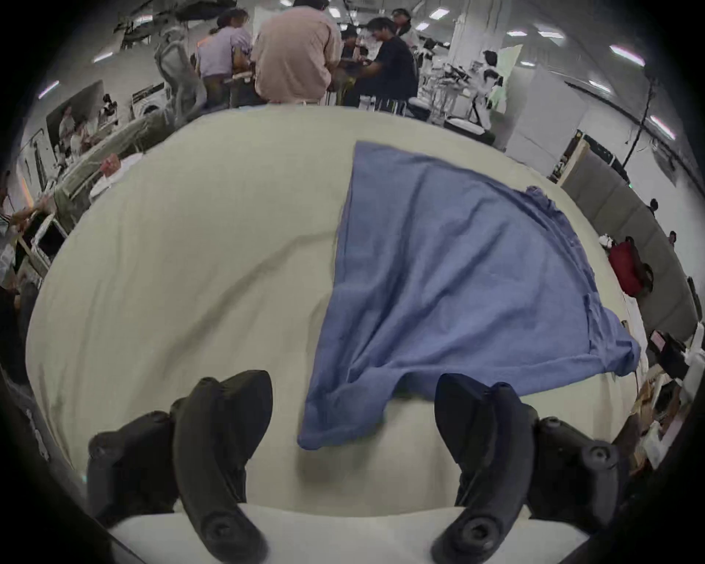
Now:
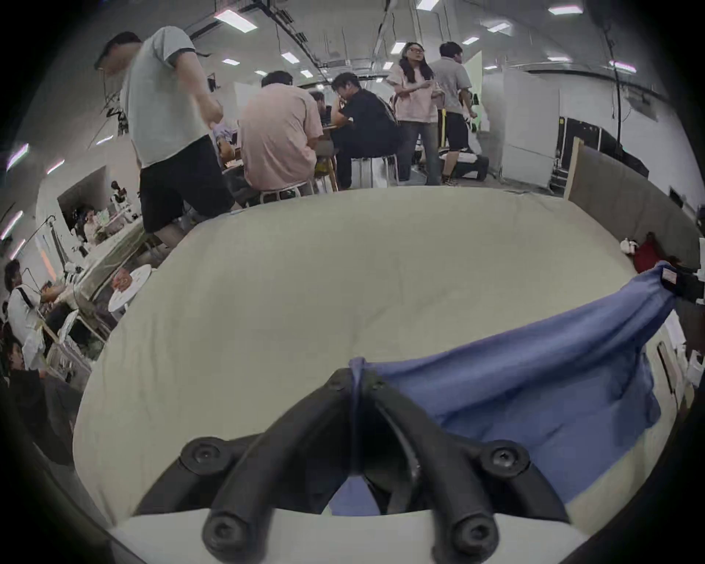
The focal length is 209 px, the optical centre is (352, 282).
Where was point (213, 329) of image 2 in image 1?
[212, 174]
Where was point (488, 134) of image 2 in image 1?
[502, 116]
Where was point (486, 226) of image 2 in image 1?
[483, 163]
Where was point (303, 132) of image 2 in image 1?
[323, 54]
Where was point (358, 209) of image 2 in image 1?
[368, 120]
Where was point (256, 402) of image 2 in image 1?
[252, 218]
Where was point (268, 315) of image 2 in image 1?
[276, 164]
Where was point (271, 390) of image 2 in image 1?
[272, 209]
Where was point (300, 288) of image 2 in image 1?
[310, 151]
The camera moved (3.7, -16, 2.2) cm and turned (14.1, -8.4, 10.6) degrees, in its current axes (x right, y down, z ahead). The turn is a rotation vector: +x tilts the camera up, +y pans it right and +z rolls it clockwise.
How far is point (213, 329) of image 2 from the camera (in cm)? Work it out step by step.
Match in image 1: (212, 174)
Lens distortion: too large to triangulate
Depth ≈ 33.7 cm
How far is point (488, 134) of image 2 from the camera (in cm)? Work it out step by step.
Match in image 1: (502, 116)
Lens distortion: too large to triangulate
Depth ≈ 225.8 cm
